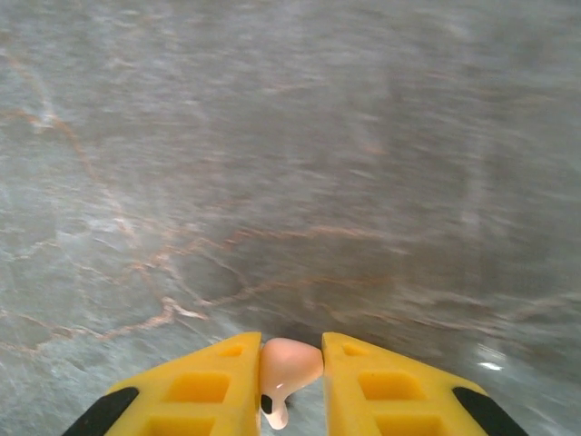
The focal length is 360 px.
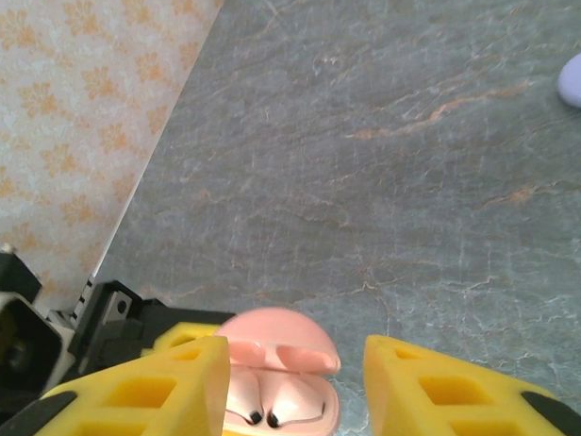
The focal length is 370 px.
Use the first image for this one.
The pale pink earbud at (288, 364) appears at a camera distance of 8.7 cm.
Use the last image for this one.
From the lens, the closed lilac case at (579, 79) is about 28.1 cm away.
